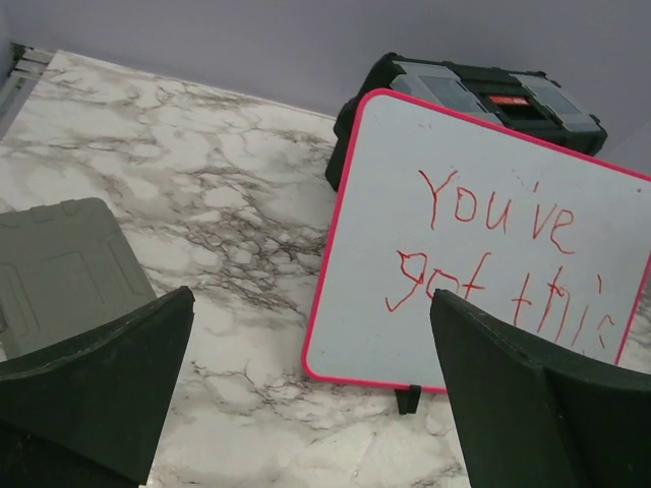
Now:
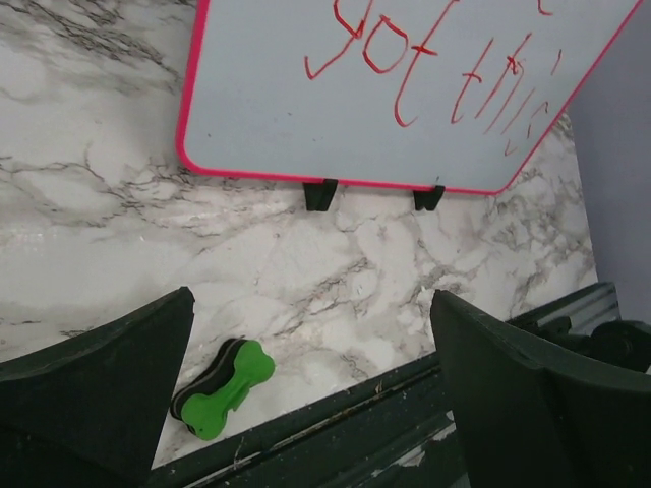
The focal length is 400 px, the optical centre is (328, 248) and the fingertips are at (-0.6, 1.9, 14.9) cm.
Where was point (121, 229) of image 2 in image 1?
[260, 419]
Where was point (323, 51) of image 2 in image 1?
[397, 293]
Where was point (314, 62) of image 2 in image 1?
[392, 301]
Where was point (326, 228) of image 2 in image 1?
[417, 431]
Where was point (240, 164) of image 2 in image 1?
[344, 372]
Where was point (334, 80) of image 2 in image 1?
[407, 311]
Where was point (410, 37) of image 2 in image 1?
[459, 279]
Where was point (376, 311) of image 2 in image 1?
out of view
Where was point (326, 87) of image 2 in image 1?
[402, 316]
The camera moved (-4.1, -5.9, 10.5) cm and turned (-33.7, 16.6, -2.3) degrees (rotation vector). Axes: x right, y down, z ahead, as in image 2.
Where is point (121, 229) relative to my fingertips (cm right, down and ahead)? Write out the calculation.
Same point in image 1: (260, 419)
Lens distortion: small
With the camera's turn undone = (260, 419) rotated by (33.7, -16.6, 2.3) degrees = (135, 171)
Parallax in y = 171 - 229 = -58 px
Pixels from centre = 171 - 248 = -77 px
Depth = (focal length * move down - pixels from centre * move ahead) / parallax = (400 * (-5.9) - (-77) * 10.5) / (-58) = (-2360 - (-808.5)) / (-58) = -1551.5 / (-58) = 26.8 cm
Right of the camera = (x - centre x) * depth / focal length = (121 - 328) * 26.8 / 400 = -13.9 cm
Down from the camera = (y - centre y) * depth / focal length = (229 - 248) * 26.8 / 400 = -1.3 cm
Offset = (right, down, depth) - fingertips = (-13.9, -1.3, 26.8) - (-0.6, 1.9, 14.9) = (-13.3, -3.2, 11.9) cm
Would closing now pinch that exact spot? no
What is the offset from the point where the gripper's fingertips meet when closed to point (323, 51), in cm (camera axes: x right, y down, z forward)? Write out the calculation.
Same point in image 1: (397, 293)
Lens distortion: small
With the camera's turn undone = (397, 293) rotated by (33.7, -16.6, 2.3) degrees = (281, 41)
Parallax in x = 281 - 323 = -42 px
Pixels from centre = 281 - 328 = -47 px
Depth = (focal length * move right - pixels from centre * move ahead) / parallax = (400 * (-4.1) - (-47) * 10.5) / (-42) = (-1640 - (-493.5)) / (-42) = -1146.5 / (-42) = 27.3 cm
Right of the camera ≈ -0.3 cm
Down from the camera ≈ -13.7 cm
Offset = (right, down, depth) - fingertips = (-0.3, -13.7, 27.3) - (-0.6, 1.9, 14.9) = (0.3, -15.6, 12.4) cm
Would closing now pinch that exact spot? no
